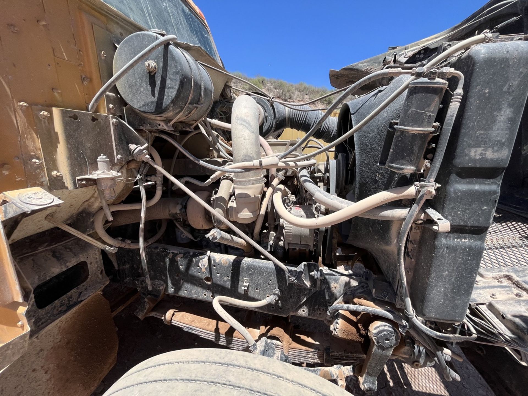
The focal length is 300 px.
> Which is closest to the camera between the electrical wire located at (142, 234) and the metal bracket located at (436, 220)?
[1] the metal bracket
[2] the electrical wire
1
> Is point (499, 275) farther from the camera than point (14, 98)?
[1] No
[2] Yes
2
> Tell me if point (8, 308) is beyond 2 m from the camera.
[1] Yes
[2] No
2
> Compute the depth of the plastic air filter housing located at (163, 81) in camera coordinates.
[1] 1.190 m
[2] 0.565 m
1
> Would you say point (38, 87) sits under 0.5 m away from the camera?
[1] No
[2] Yes
1
> Could you tell me how far apart the electrical wire located at (142, 234) and the plastic air filter housing located at (163, 81) really are?
[1] 1.896 m
[2] 0.672 m
[3] 3.185 m
[4] 1.129 m
2
